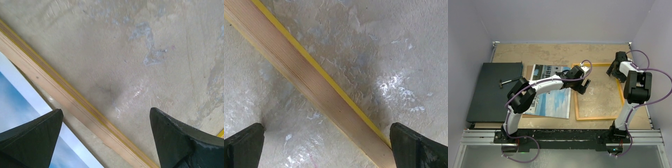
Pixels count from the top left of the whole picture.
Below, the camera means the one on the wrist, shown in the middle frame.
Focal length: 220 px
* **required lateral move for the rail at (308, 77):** Left
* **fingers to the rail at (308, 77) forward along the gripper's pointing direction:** 0.6 inches
